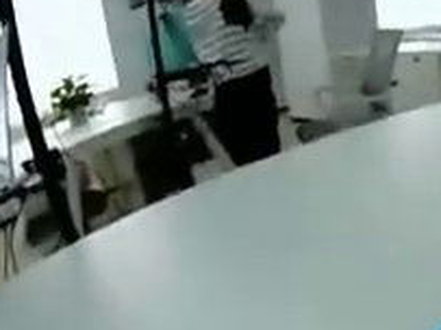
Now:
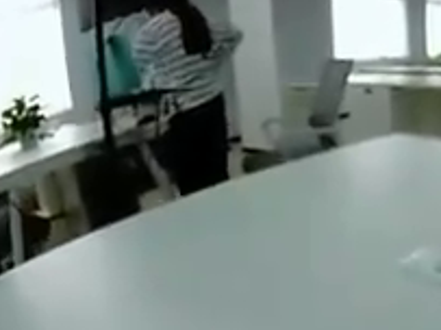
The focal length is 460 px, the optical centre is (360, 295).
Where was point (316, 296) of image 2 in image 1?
[403, 242]
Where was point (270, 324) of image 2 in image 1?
[366, 266]
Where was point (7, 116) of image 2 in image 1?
[56, 95]
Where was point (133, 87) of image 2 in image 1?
[190, 61]
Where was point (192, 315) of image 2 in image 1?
[292, 261]
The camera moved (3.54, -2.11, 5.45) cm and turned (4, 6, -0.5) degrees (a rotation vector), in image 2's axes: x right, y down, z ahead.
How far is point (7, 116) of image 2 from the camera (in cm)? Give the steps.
In image 1: (56, 95)
Lens distortion: too large to triangulate
Estimated depth ≈ 202.4 cm
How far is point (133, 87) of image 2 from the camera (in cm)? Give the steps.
In image 1: (190, 61)
Lens distortion: too large to triangulate
Estimated depth ≈ 131.0 cm
